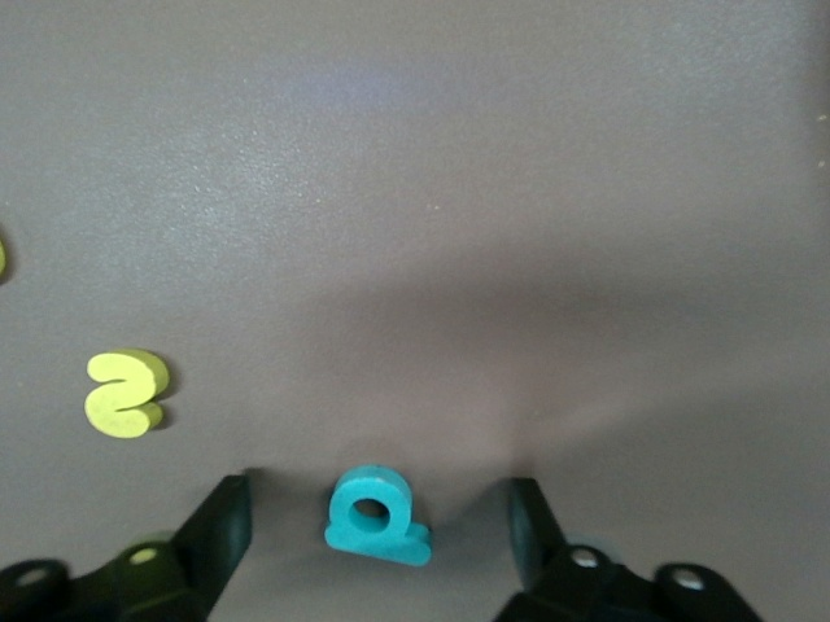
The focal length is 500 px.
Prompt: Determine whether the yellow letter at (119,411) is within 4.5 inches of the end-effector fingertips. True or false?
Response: true

